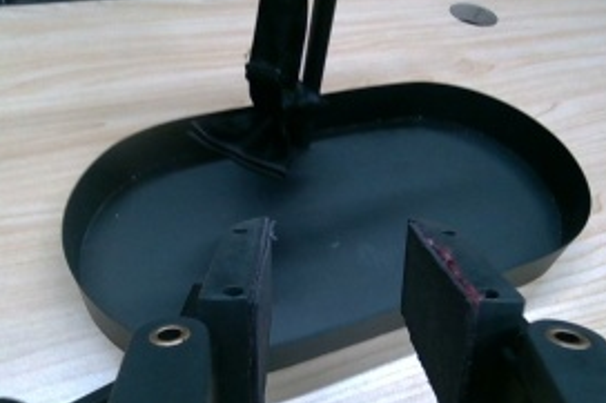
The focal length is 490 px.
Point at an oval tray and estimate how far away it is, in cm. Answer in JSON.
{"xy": [428, 152], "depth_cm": 33.2}
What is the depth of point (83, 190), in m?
0.248
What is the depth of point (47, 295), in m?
0.235
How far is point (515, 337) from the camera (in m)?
0.074
